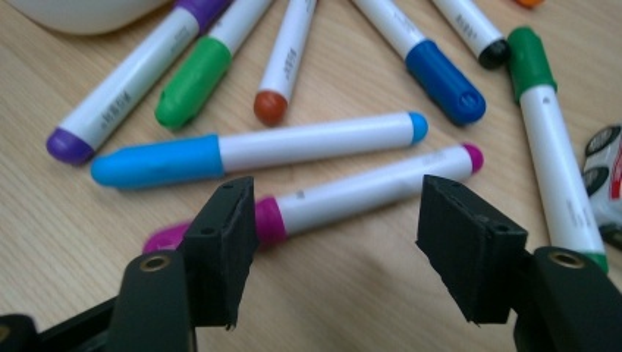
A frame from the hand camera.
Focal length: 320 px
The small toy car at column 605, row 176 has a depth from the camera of 5.2 inches.
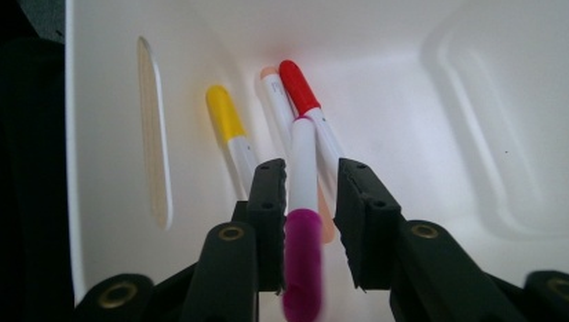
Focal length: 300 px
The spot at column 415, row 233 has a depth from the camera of 2.6 inches.
